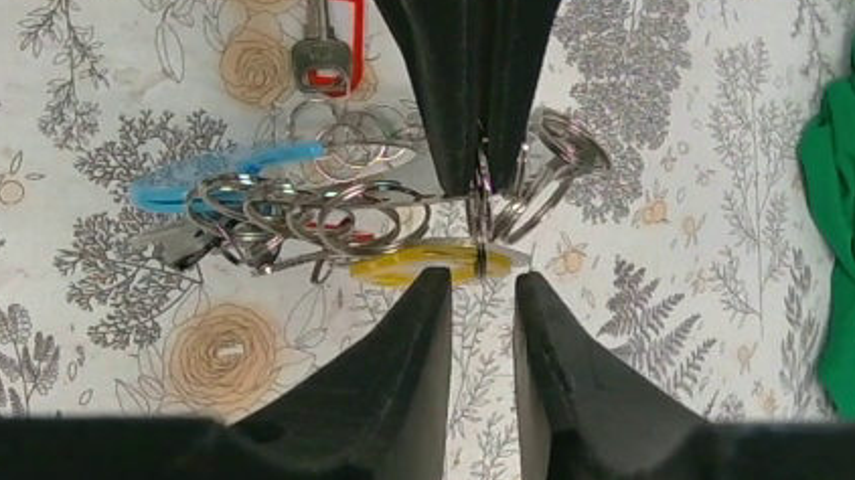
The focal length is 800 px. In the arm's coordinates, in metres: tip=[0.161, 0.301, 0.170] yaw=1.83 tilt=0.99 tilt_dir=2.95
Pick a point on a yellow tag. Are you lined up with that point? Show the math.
Yellow tag: pixel (394, 270)
Spot straight below the gripper: (239, 233)
Offset right in the image ≈ -0.007 m, after correcting for the viewing angle (in raw pixels, the point is right of the landing spot)
Offset up in the image ≈ 0.002 m
Image right, in the arm's axes = (cos(yaw), sin(yaw)) = (cos(1.83), sin(1.83)) = (-0.256, 0.967)
Image up, in the arm's axes = (-sin(yaw), cos(yaw)) = (-0.967, -0.256)
Move = offset right × image right + offset up × image up = -0.007 × (-0.256, 0.967) + 0.002 × (-0.967, -0.256) = (0.000, -0.007) m
New position = tip + move = (0.161, 0.301) + (0.000, -0.007) = (0.161, 0.294) m
Distance to move = √(0.000² + (-0.007)²) = 0.007 m
Lined up (within 0.02 m)? 0.007 < 0.02, so yes
